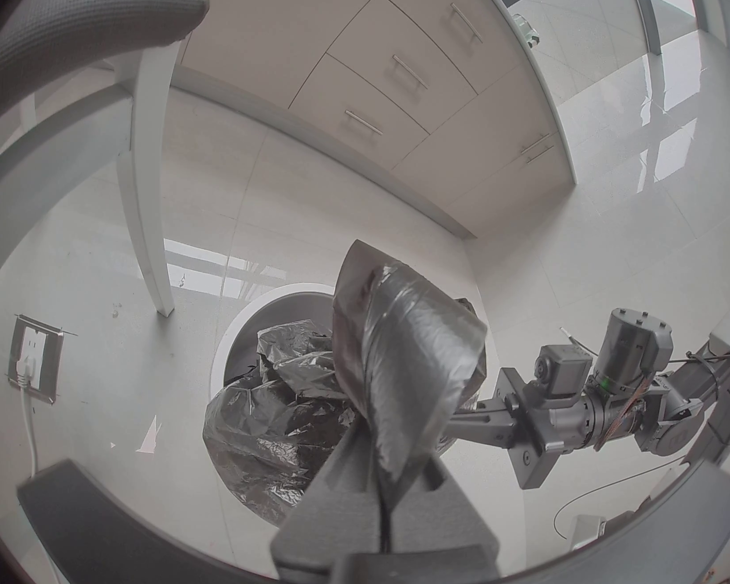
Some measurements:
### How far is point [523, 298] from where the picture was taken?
About 1.043 m.

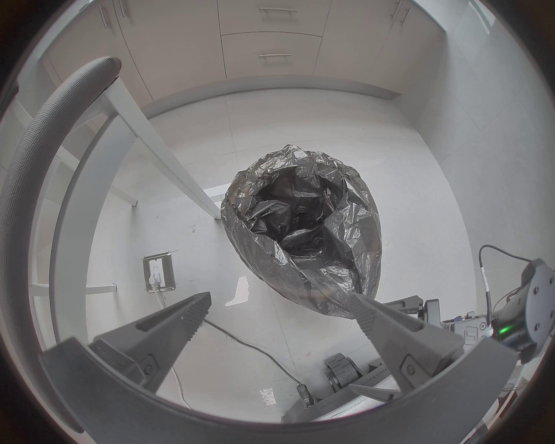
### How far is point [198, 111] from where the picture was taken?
About 0.596 m.

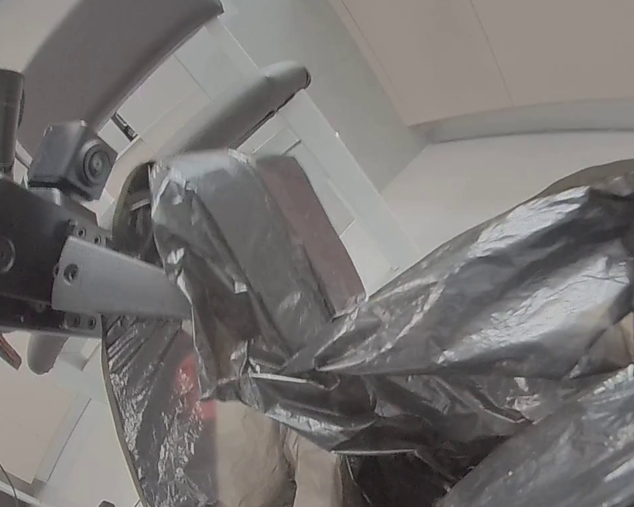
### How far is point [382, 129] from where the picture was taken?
About 1.127 m.

